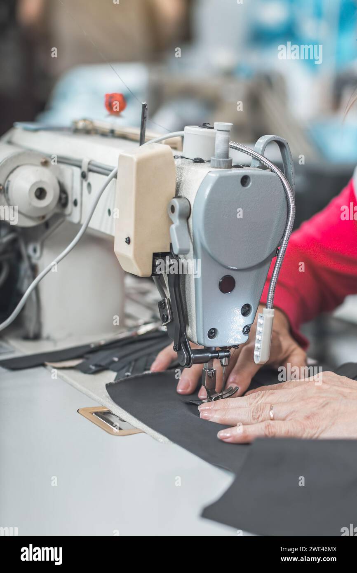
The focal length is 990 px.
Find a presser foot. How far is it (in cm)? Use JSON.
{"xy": [220, 394], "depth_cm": 90.6}
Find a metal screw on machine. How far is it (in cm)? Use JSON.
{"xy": [221, 146], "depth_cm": 82.2}
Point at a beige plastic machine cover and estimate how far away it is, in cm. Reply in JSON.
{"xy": [144, 206], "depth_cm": 82.1}
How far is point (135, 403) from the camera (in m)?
0.911
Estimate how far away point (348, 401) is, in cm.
84.4
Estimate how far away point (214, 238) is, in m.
0.811
